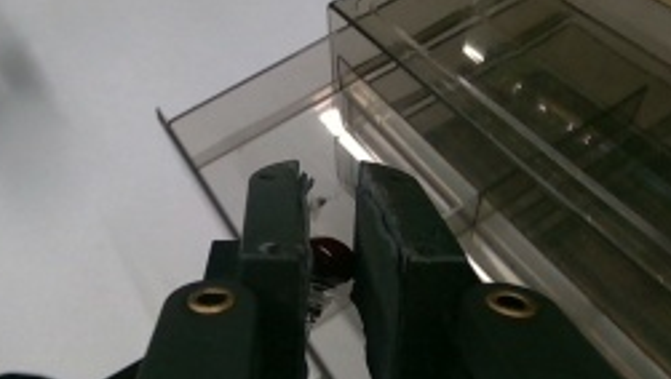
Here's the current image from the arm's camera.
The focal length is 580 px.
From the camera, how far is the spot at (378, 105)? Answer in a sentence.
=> The image puts the spot at (378, 105) at a depth of 20.1cm.
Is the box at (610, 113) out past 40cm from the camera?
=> no
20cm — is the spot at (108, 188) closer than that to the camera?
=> no
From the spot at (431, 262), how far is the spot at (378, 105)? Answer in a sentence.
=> The spot at (378, 105) lies at a distance from the spot at (431, 262) of about 13.0cm.
